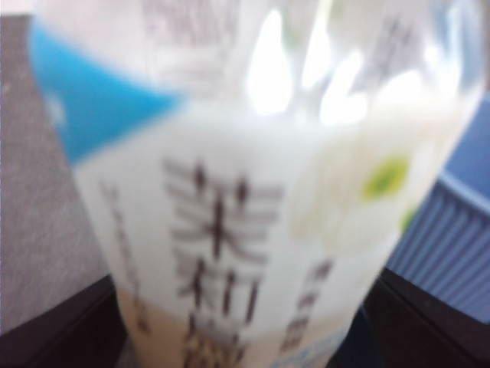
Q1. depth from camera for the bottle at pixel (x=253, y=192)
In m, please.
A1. Roughly 0.103 m.

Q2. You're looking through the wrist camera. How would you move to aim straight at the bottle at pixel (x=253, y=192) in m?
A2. 0.000 m left and 0.033 m up.

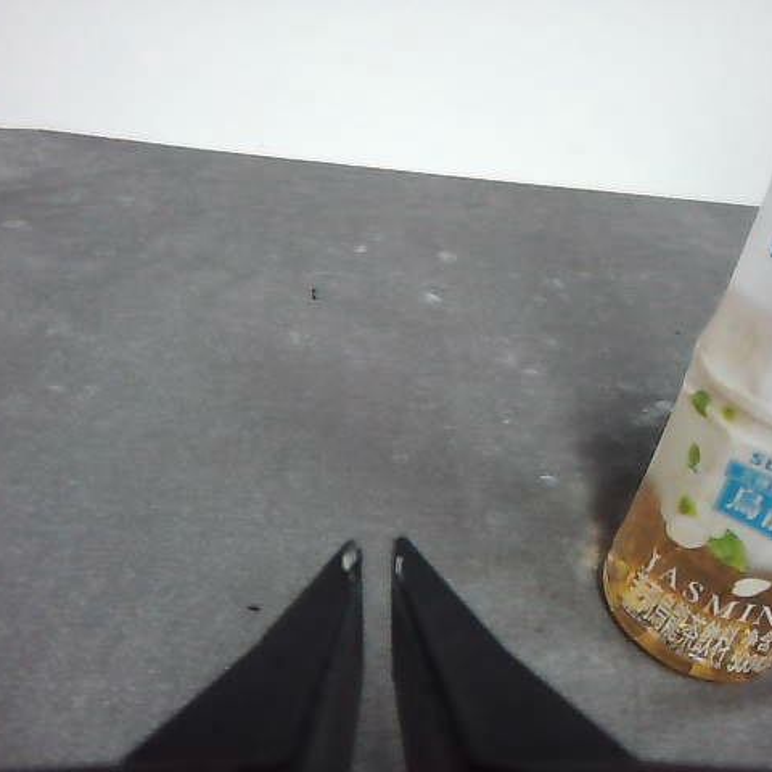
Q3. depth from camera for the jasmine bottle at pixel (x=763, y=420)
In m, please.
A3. Roughly 0.199 m.

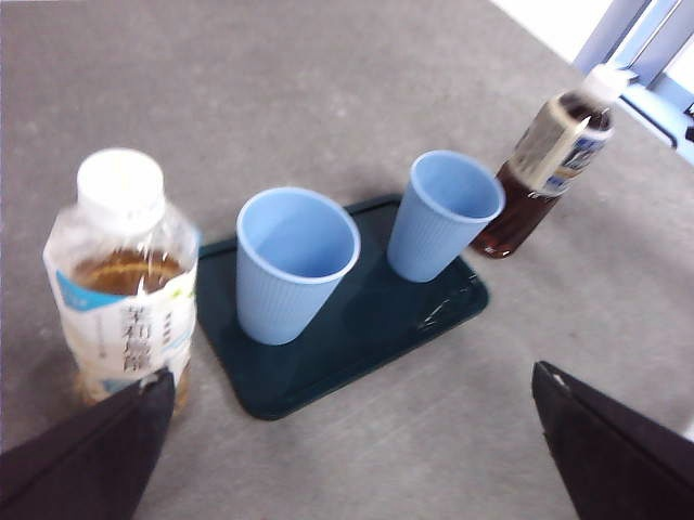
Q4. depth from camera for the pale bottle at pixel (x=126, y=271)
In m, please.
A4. Roughly 0.206 m.

